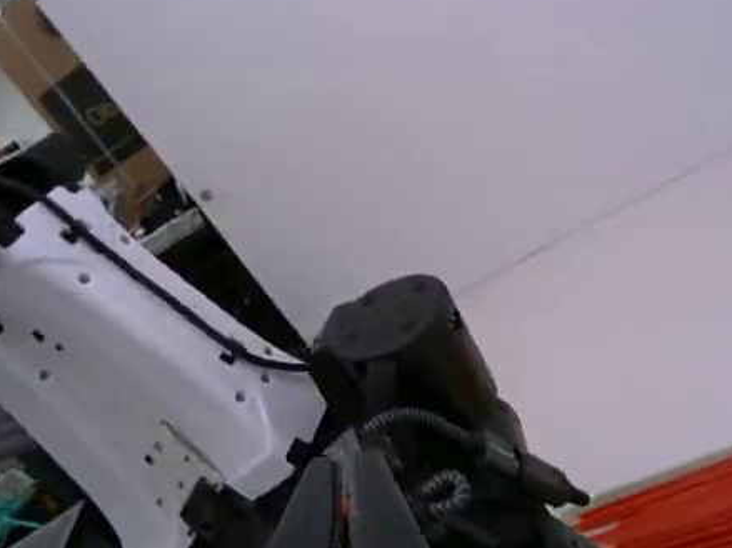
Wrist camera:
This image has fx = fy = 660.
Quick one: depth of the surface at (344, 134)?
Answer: 800 mm.
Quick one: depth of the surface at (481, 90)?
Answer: 763 mm.
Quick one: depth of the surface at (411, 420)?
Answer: 264 mm.
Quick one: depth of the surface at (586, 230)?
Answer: 827 mm.
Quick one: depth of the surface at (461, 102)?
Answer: 771 mm.
